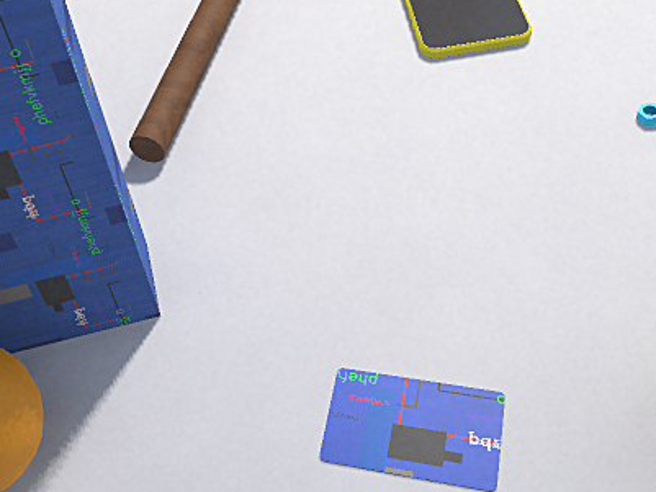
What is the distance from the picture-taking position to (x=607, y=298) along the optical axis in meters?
0.551

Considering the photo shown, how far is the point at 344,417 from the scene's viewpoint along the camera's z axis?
0.515 meters

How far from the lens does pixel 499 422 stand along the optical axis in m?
0.509

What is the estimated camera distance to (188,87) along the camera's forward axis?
64.9cm

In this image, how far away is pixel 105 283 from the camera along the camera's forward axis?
1.721ft

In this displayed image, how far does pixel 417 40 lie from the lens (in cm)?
68.1
